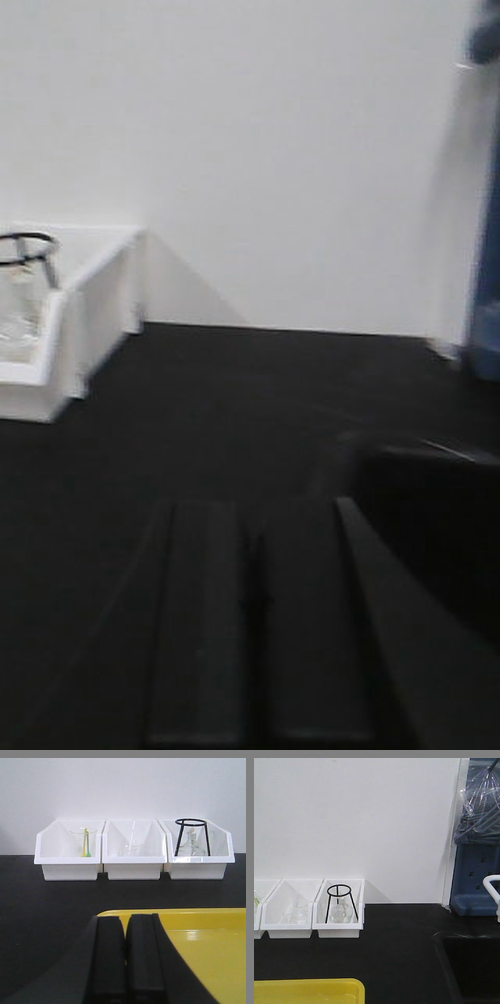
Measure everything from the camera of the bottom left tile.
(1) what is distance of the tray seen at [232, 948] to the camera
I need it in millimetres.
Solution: 401 millimetres
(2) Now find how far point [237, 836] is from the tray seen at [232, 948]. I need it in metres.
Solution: 0.521 metres
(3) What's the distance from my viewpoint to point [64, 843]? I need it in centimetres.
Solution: 76.7 centimetres
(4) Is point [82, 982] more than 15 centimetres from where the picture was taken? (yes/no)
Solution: no
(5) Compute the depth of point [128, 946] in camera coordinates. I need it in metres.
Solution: 0.094 metres
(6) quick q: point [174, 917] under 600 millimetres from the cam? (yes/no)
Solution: yes
